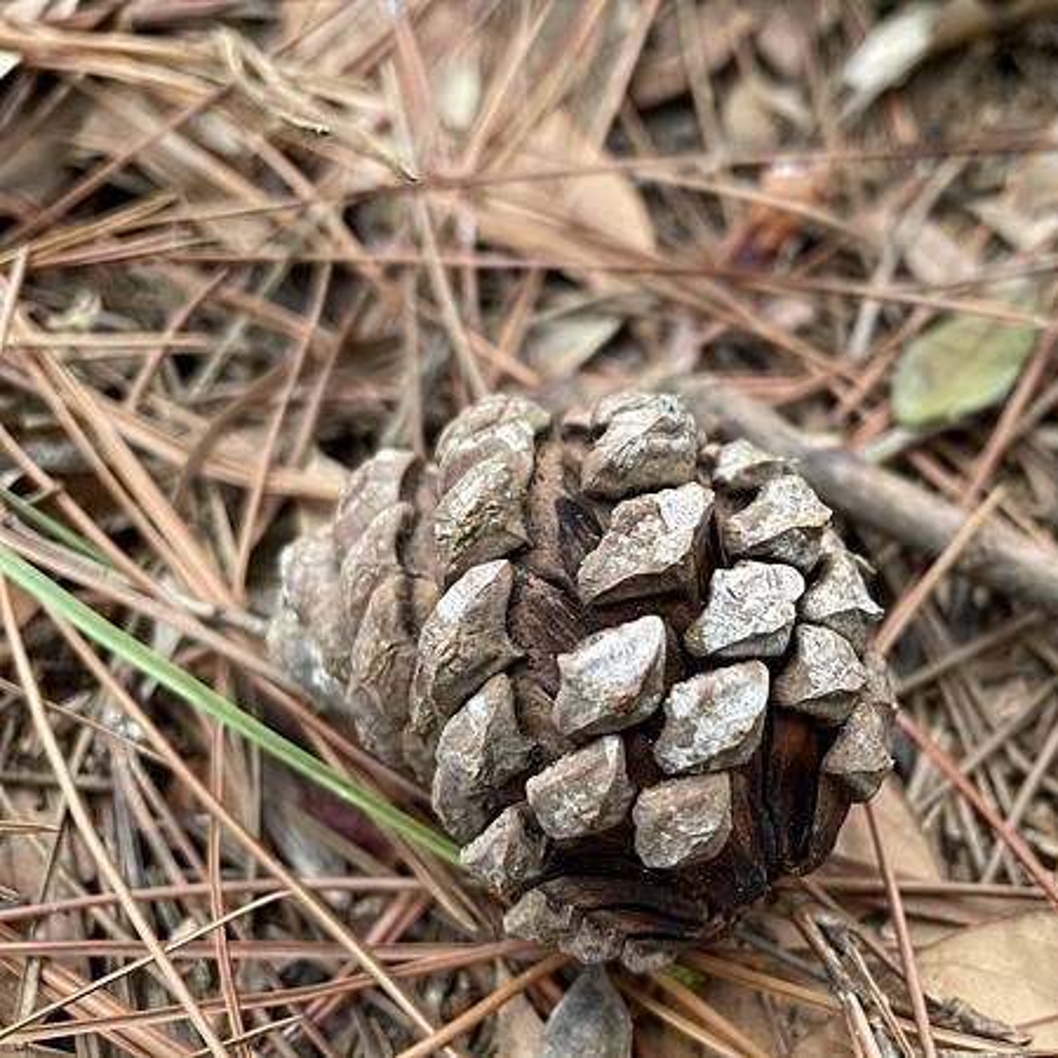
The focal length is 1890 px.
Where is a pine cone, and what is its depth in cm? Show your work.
Position in the image: (600, 661)
Edge pixels: (346, 492), (840, 821)
Apparent size = sqrt((840 - 346)**2 + (821 - 492)**2) = 594 px
Real size ~ 5.7 cm
Distance from the camera = focal length * real size / apparent size = 1890 * 5.7 / 594 = 18.1 cm
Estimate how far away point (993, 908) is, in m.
0.20
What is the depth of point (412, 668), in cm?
18.6
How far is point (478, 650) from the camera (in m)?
0.18
